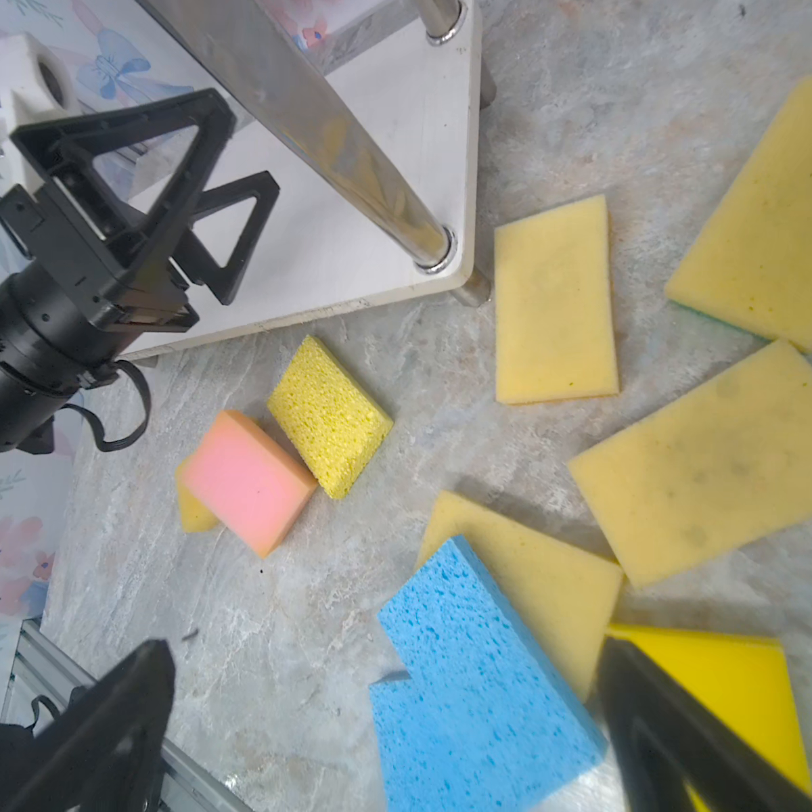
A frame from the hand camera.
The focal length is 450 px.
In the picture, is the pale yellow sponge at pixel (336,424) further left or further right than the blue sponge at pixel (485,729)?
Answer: left
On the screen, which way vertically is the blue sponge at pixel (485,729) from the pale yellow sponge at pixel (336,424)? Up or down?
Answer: down
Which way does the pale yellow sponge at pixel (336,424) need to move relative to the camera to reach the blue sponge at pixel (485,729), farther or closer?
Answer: closer
